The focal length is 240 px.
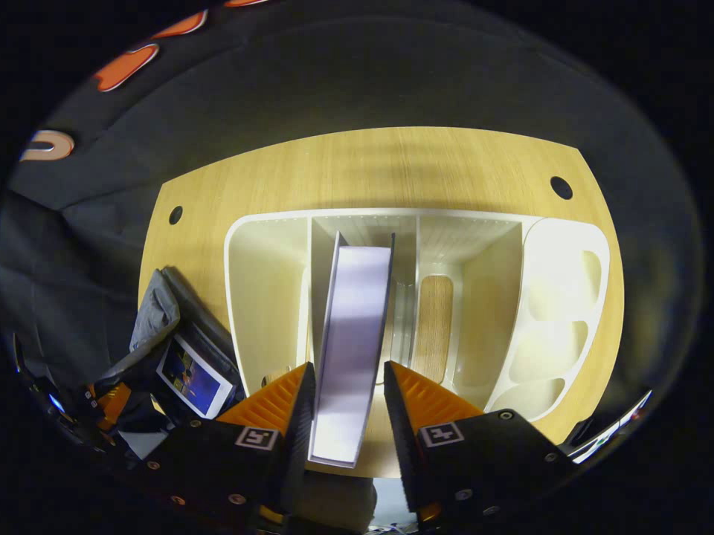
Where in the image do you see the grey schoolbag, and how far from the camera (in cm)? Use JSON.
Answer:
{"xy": [158, 316], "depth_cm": 34.3}

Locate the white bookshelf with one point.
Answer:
(563,267)

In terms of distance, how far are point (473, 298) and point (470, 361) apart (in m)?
0.087

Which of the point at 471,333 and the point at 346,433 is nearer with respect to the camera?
the point at 346,433

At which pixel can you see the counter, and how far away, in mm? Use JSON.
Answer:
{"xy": [384, 163], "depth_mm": 353}

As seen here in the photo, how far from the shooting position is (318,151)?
38.7 cm

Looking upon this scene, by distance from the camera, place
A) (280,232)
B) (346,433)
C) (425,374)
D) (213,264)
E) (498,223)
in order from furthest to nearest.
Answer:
1. (213,264)
2. (425,374)
3. (280,232)
4. (498,223)
5. (346,433)

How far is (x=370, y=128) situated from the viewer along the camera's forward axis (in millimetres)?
369

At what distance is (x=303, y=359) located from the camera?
0.329m

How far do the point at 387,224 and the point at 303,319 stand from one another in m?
0.227

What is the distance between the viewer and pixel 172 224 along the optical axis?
46.3cm

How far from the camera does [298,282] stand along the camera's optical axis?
0.340 metres

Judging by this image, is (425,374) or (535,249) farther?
(425,374)

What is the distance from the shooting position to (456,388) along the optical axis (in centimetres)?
26.5

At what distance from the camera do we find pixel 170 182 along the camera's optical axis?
0.496 metres

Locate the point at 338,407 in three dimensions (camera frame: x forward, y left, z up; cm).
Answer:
(12.5, 1.0, -9.9)

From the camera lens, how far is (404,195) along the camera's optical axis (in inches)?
13.18

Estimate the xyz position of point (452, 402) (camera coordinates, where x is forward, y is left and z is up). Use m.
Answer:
(0.088, -0.046, -0.071)

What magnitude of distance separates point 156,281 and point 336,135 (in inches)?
19.53

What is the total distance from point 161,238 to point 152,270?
0.102 meters
